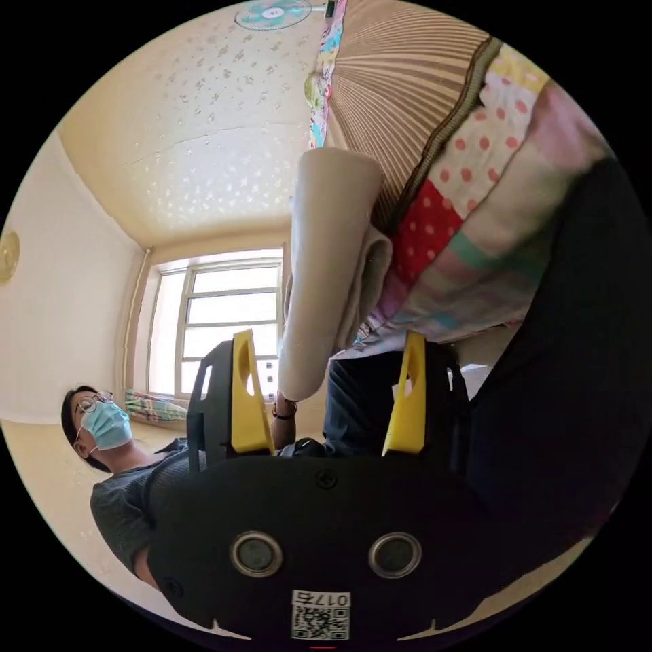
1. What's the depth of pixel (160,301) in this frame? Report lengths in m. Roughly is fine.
2.0 m
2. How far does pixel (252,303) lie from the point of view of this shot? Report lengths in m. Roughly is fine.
2.0 m
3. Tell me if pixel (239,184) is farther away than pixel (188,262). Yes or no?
No
